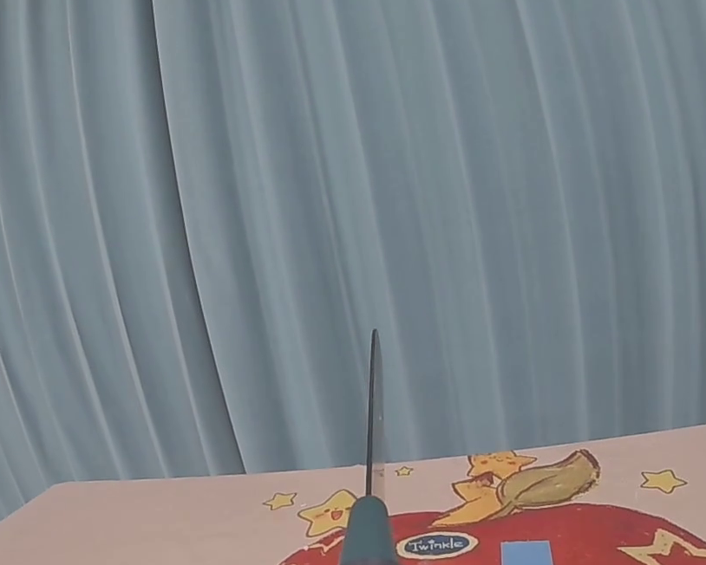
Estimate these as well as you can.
Depth to the surface at (21, 247), please. Tell me briefly. -> Approximately 1210 millimetres.
Compute the depth of the surface at (218, 191) in camera coordinates. Tell me briefly. -> 1044 millimetres, roughly.
What's the spatial distance between the surface at (248, 36) and the surface at (683, 42)? Tell me briefly. -> Best guess: 935 millimetres.
